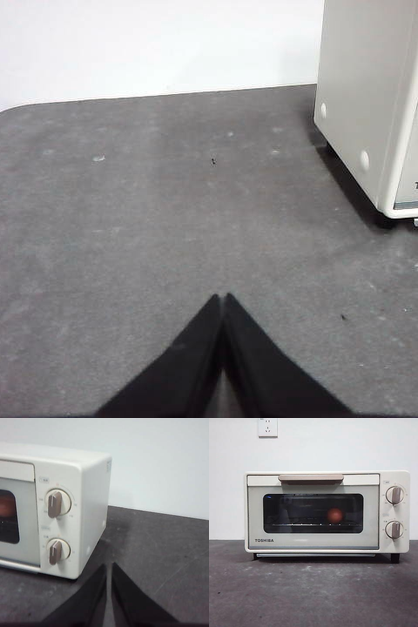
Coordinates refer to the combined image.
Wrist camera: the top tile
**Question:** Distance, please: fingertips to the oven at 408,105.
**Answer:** 21.3 centimeters

